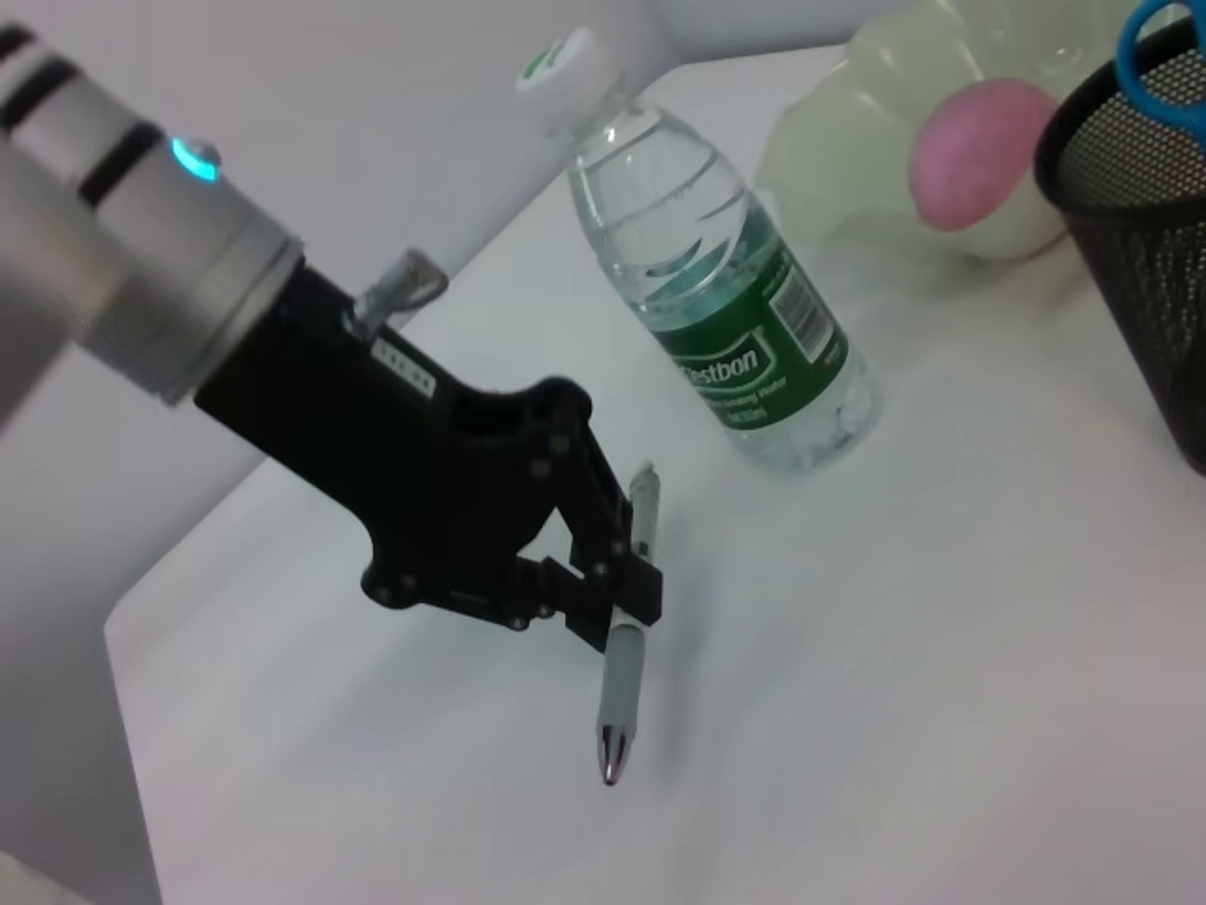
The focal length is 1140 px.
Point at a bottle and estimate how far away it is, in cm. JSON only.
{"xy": [684, 240], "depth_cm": 38.5}
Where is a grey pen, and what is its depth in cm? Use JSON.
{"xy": [626, 640], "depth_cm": 36.1}
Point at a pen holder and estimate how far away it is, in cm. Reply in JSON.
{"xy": [1124, 178], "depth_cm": 31.0}
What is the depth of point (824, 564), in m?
0.397
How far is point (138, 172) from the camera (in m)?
0.269
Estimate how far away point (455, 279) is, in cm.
86.7
